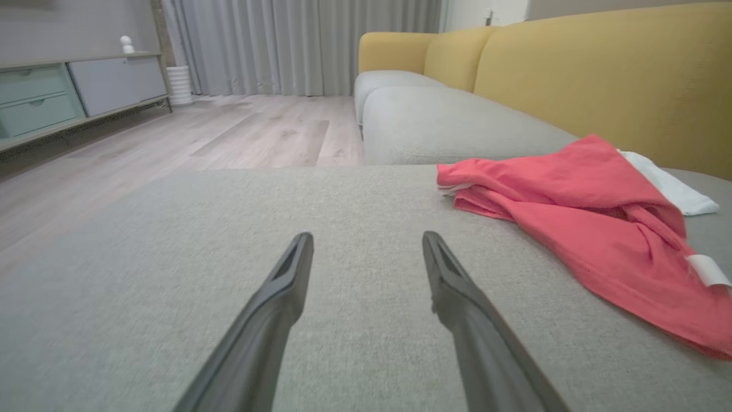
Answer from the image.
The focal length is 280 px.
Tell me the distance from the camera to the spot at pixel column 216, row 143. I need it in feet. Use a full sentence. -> The depth of the spot at pixel column 216, row 143 is 5.8 feet.
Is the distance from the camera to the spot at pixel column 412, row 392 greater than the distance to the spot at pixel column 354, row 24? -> no
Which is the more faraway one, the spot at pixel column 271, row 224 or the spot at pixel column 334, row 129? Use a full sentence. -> Checking the spot at pixel column 271, row 224 against the spot at pixel column 334, row 129, the farther from the camera turns out to be the spot at pixel column 334, row 129.
